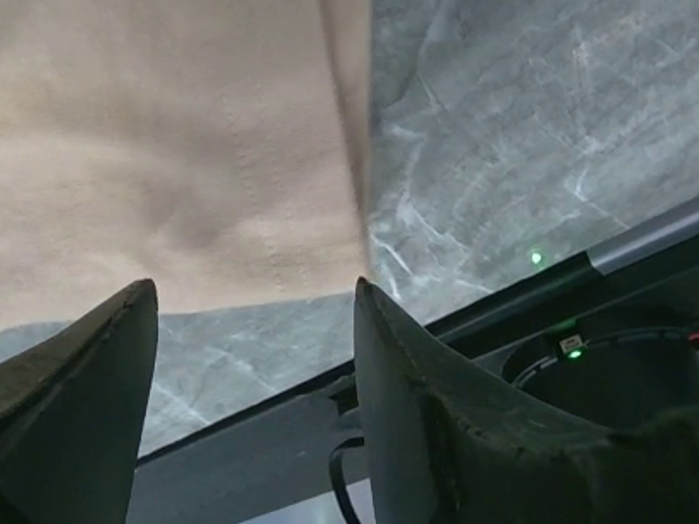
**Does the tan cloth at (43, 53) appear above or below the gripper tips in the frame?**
The tan cloth at (43, 53) appears above the gripper tips in the frame.

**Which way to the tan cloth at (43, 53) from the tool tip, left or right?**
Left, no doubt.

